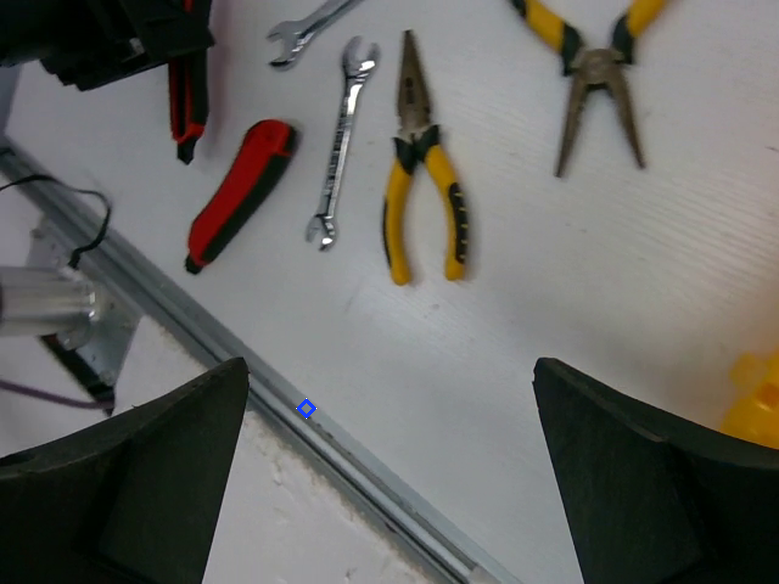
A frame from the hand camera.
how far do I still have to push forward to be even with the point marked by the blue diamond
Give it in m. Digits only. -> 0.095
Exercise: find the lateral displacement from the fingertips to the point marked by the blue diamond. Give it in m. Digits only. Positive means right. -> -0.064
